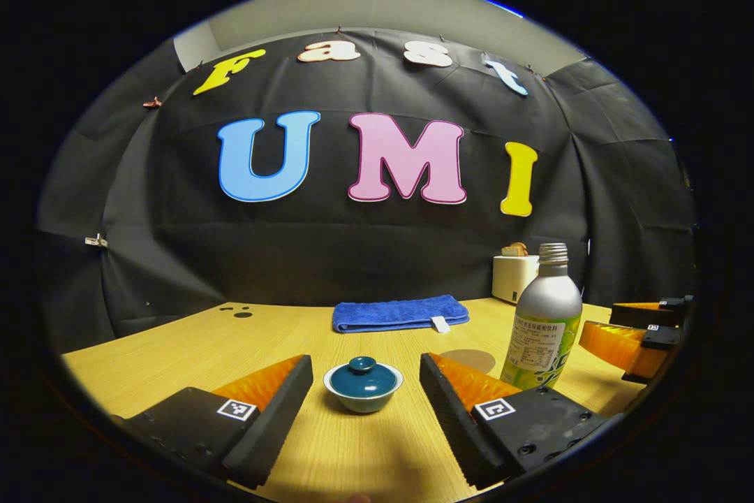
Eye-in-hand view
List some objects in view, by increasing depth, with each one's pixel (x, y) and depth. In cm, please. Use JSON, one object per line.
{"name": "teal lidded bowl", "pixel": [361, 384], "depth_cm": 18.0}
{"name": "round brown coaster", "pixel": [484, 362], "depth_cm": 27.2}
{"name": "blue towel", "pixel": [347, 317], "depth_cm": 52.5}
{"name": "colorful letter sign", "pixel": [237, 177], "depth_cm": 56.0}
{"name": "colorful letter sign", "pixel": [382, 141], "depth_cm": 57.3}
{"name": "colorful letter sign", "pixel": [516, 202], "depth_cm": 64.2}

